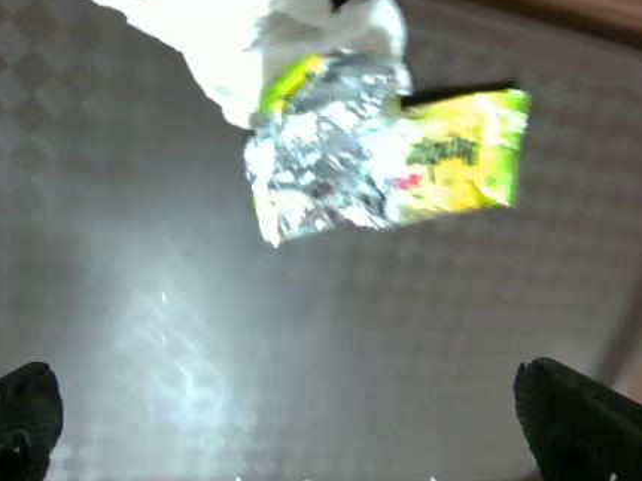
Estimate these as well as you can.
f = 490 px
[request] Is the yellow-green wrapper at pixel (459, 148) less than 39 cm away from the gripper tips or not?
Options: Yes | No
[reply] Yes
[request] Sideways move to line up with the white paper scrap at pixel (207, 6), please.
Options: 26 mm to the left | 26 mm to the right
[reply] 26 mm to the left
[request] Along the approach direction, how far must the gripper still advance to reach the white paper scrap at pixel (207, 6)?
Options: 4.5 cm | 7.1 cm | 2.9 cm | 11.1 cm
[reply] 11.1 cm
